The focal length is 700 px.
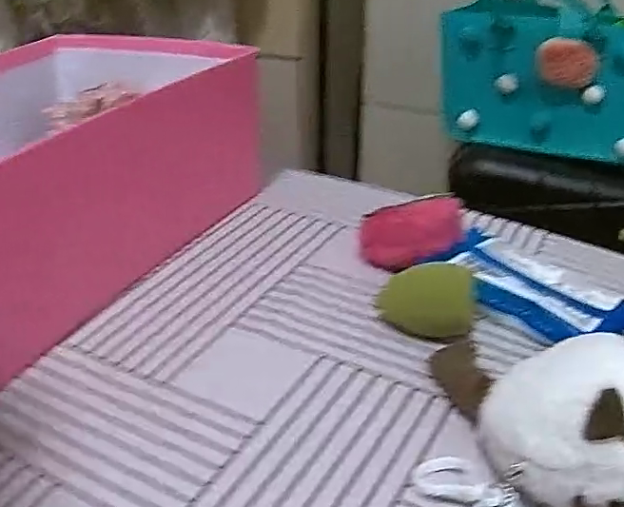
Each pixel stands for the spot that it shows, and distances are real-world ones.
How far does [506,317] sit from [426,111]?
2.823ft

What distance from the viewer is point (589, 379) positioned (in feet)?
0.787

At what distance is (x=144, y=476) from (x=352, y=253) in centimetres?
21.9

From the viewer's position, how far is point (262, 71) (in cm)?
143.9

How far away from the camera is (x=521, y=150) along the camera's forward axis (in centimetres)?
99.2

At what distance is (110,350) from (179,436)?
77 millimetres

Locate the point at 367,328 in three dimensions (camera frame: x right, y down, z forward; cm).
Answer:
(3.0, 4.0, 38.0)

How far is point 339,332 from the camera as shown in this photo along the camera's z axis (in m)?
0.377

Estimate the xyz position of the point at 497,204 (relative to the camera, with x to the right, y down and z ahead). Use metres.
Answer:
(0.261, -0.074, 0.984)

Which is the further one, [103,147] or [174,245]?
[174,245]

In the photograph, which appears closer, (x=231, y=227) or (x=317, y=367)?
(x=317, y=367)

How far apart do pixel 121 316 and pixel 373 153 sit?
94.4cm

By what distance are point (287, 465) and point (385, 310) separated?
0.117m

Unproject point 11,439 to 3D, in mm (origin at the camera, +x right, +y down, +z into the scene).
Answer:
(-138, 81, 296)

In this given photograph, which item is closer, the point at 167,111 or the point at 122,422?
the point at 122,422

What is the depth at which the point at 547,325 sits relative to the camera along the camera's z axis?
36.3 cm

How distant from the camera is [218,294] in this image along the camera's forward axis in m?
0.409

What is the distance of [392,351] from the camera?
364 millimetres

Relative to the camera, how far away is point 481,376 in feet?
1.100

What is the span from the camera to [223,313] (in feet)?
1.279

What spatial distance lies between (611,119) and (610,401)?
2.606 feet

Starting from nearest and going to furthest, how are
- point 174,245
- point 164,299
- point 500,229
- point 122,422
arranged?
point 122,422 < point 164,299 < point 174,245 < point 500,229

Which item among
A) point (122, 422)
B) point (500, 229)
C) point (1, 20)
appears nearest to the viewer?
point (122, 422)
